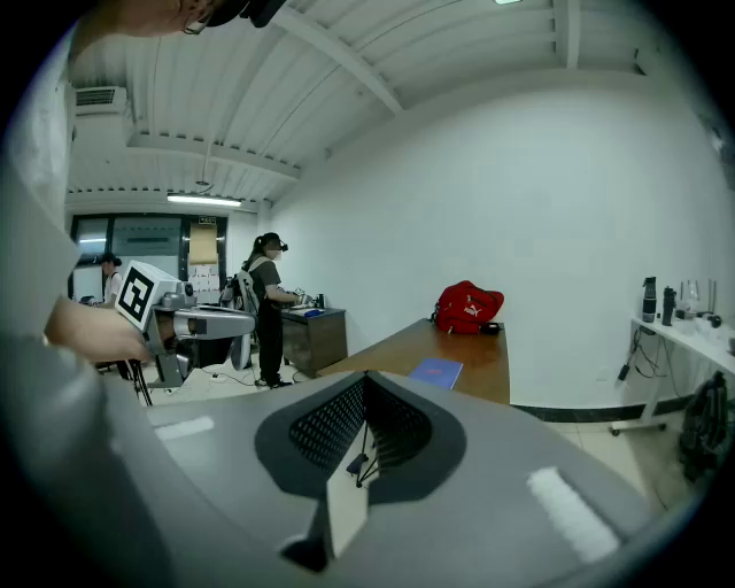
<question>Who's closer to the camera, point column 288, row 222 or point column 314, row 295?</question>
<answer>point column 314, row 295</answer>
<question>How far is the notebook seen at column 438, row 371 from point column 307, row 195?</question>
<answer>2.63 meters</answer>
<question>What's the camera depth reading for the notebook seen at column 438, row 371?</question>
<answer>0.55 meters</answer>
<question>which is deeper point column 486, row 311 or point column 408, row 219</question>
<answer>point column 408, row 219</answer>
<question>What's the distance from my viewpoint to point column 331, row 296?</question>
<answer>2.05 meters</answer>
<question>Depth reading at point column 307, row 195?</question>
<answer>2.25 meters</answer>
